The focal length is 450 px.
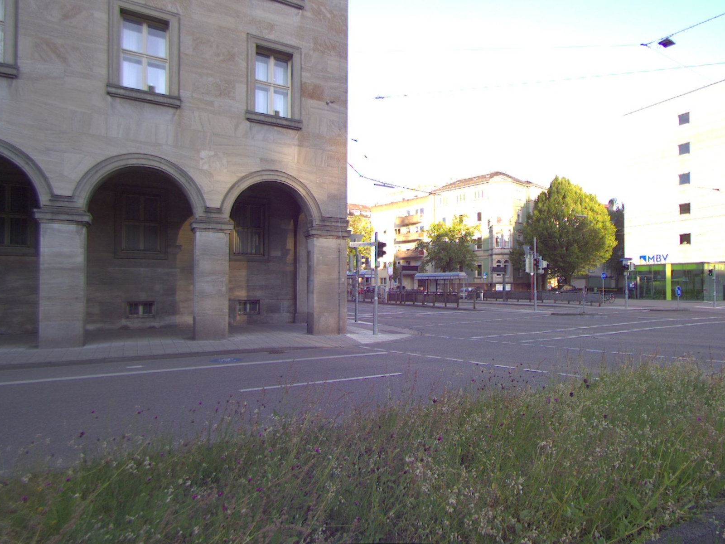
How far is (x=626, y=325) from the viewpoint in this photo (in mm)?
16682

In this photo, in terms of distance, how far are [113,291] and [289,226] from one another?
646cm

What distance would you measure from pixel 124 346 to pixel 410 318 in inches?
518

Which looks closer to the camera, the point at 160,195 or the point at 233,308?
the point at 160,195

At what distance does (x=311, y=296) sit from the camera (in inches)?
587

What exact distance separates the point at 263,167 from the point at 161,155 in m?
2.87

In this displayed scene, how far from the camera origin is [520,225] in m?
65.2

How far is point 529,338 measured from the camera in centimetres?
1356

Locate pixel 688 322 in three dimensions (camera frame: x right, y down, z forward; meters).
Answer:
(13.02, 1.92, 17.05)

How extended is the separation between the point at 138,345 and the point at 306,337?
14.6ft

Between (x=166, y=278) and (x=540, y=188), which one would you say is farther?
(x=540, y=188)

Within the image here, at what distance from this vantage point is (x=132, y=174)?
15.7 meters

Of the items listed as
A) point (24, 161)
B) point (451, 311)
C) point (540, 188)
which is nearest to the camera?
point (24, 161)

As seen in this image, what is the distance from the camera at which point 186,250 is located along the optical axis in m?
16.5

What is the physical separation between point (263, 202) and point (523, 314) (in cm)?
1382

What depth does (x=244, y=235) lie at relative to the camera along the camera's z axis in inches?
695

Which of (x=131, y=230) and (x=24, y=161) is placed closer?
(x=24, y=161)

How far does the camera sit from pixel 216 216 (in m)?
13.6

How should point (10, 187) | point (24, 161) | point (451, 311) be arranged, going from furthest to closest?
1. point (451, 311)
2. point (10, 187)
3. point (24, 161)

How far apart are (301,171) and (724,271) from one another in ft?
166

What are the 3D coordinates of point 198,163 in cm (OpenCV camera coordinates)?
(-477, -304, 1339)

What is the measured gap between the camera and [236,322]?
667 inches

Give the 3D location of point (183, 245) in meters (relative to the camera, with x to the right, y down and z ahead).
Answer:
(-6.36, -0.90, 16.42)
